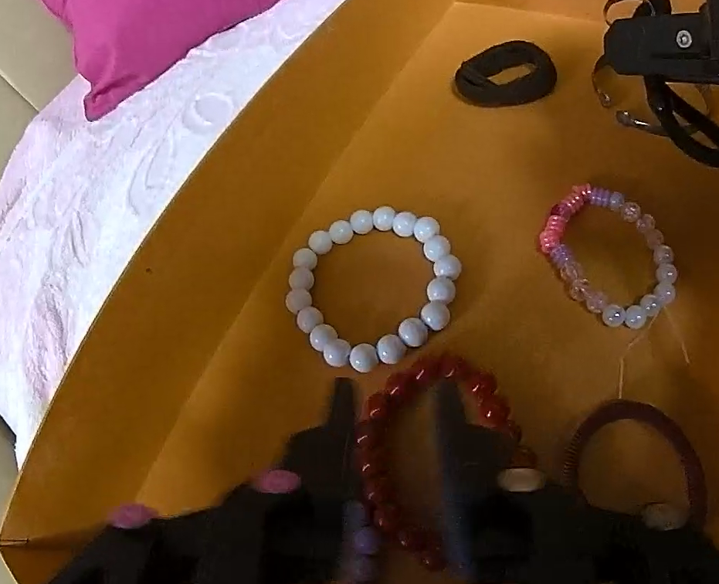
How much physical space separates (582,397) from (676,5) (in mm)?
212

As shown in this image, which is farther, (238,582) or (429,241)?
(429,241)

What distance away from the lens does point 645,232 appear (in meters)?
0.148

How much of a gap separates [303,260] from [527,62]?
145mm

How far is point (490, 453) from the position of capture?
86mm

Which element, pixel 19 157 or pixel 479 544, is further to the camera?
pixel 19 157

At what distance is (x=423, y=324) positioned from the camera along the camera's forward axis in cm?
15.7

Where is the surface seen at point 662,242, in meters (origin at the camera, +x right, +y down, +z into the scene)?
(0.108, -0.017, 0.144)

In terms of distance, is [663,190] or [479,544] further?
[663,190]

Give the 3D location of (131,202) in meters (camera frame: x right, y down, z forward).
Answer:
(-0.133, -0.050, 0.249)

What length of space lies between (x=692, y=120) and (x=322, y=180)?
153 millimetres

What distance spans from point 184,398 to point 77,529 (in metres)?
0.069

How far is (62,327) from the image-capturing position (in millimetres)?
225

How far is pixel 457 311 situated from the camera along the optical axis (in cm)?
16.0

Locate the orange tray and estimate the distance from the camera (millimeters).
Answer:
(237,320), 187 millimeters

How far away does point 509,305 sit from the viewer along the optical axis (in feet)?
0.509

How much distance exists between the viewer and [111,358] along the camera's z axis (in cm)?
14.0

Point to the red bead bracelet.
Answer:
[429,459]

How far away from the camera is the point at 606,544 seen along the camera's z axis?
0.063 m
